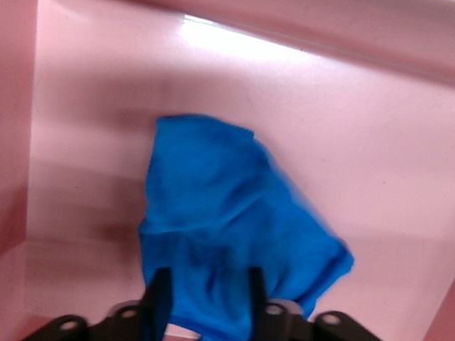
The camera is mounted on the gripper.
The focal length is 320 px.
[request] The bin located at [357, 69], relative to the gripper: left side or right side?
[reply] right
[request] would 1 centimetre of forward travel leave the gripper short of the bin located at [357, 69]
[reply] yes
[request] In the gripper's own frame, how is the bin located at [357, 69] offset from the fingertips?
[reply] 8.1 centimetres right, 11.1 centimetres up, 2.6 centimetres forward
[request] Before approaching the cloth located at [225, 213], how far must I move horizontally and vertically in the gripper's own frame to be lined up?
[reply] 0.8 centimetres right, 3.5 centimetres up
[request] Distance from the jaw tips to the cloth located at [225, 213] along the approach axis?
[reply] 0.6 centimetres
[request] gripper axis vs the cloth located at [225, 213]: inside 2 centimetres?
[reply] no
